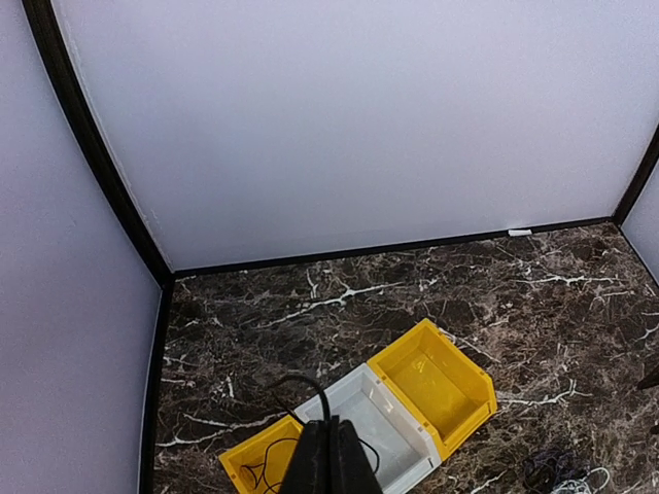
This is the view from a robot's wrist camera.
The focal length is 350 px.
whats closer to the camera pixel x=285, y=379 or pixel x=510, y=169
pixel x=285, y=379
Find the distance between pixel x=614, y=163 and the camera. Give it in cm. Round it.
approximately 63 centimetres
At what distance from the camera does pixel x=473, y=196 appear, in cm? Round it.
approximately 67 centimetres
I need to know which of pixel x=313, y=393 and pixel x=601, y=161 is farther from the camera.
pixel x=601, y=161
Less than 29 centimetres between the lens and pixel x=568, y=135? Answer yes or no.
no
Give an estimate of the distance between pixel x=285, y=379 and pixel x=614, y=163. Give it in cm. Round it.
approximately 87 centimetres
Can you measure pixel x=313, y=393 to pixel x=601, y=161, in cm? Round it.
approximately 80 centimetres
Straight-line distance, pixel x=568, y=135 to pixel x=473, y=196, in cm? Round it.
approximately 25 centimetres
